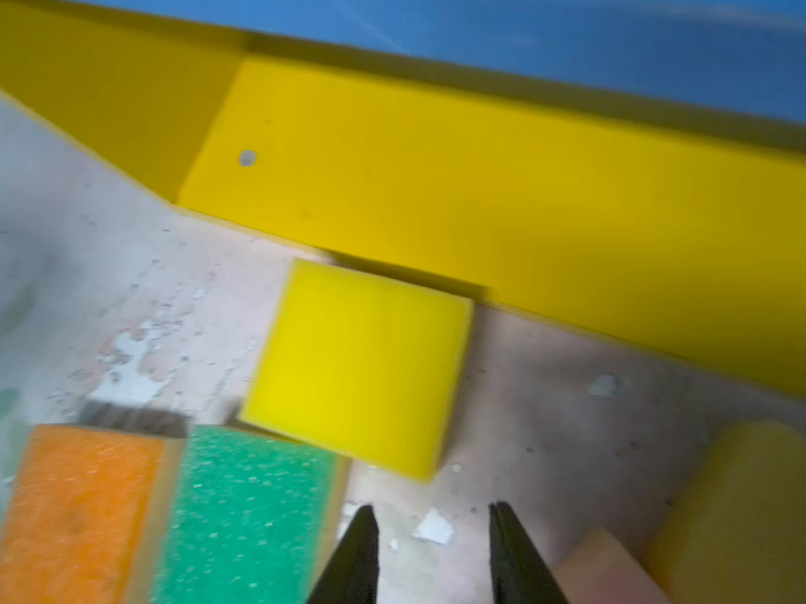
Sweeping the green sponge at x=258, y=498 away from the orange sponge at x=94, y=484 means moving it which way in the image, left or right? right
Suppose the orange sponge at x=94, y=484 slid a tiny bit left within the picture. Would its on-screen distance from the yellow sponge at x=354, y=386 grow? yes
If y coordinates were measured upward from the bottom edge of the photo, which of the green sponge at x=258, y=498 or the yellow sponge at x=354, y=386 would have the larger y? the yellow sponge
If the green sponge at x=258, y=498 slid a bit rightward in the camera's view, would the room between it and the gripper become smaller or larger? smaller
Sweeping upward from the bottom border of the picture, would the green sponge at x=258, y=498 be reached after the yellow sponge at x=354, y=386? no
